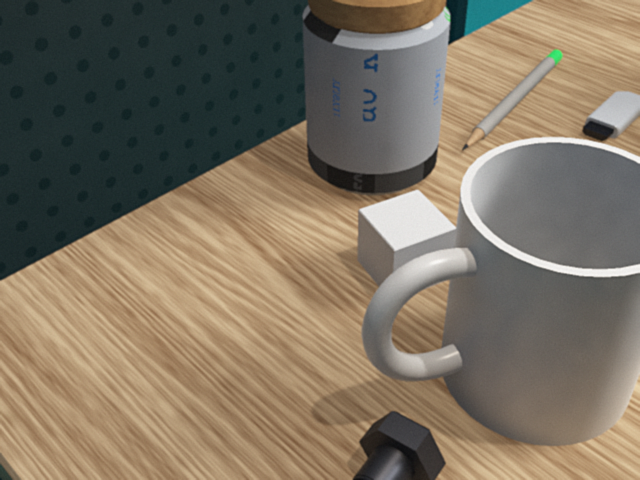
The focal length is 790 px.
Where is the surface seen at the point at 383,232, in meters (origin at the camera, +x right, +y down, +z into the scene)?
(0.026, -0.003, 0.329)

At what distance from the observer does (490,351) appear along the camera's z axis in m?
0.267

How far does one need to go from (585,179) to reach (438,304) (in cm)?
8.4

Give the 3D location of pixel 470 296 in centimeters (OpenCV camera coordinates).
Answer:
(5.0, 1.9, 26.4)

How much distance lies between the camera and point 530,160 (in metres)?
0.287

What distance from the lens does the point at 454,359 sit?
28.4 centimetres

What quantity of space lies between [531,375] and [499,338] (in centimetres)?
1.7

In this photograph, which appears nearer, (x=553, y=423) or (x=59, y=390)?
(x=553, y=423)

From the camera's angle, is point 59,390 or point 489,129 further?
point 489,129

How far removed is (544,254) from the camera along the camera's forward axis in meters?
0.317

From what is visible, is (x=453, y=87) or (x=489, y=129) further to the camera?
(x=453, y=87)

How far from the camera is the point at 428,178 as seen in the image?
1.337 ft

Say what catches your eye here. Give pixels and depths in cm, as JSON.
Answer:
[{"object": "pen", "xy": [513, 98], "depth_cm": 45.1}, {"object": "cube", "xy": [400, 234], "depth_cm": 32.8}]

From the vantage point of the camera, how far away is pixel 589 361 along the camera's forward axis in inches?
10.01

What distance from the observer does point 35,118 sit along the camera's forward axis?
59.3cm

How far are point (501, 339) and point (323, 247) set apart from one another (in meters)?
0.126

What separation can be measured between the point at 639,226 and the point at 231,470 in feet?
0.552

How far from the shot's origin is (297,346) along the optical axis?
0.322m
